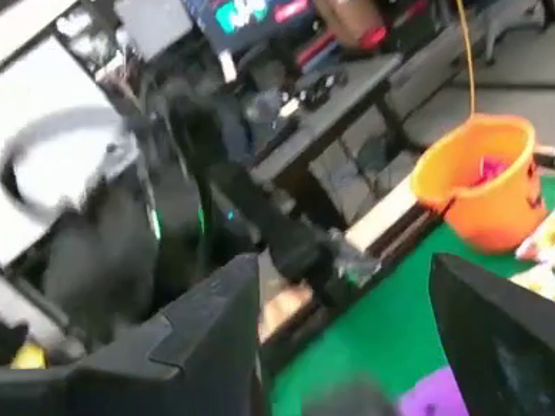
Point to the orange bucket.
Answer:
[487, 178]

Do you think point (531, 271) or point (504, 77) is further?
point (504, 77)

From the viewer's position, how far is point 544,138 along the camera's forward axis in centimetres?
218.1

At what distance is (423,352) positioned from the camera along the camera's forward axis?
58.0cm

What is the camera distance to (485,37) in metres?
3.21

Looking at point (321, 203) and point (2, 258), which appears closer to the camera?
point (321, 203)

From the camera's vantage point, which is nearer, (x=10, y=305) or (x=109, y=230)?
(x=109, y=230)

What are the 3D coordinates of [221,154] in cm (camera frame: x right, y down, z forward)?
(-6.6, -6.6, 57.0)

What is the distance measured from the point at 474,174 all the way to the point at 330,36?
2.22 meters

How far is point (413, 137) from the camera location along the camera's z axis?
2.98 m

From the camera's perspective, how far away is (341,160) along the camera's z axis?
315.2cm

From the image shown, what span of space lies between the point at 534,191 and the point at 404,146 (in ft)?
7.66

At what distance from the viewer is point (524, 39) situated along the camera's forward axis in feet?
10.23

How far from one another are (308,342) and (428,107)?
9.283ft

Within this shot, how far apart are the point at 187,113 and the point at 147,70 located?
316.3 centimetres

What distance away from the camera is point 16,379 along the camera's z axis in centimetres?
3.6

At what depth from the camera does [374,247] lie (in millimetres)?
802

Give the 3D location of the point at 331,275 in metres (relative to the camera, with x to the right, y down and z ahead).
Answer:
(0.086, 0.105, 0.719)
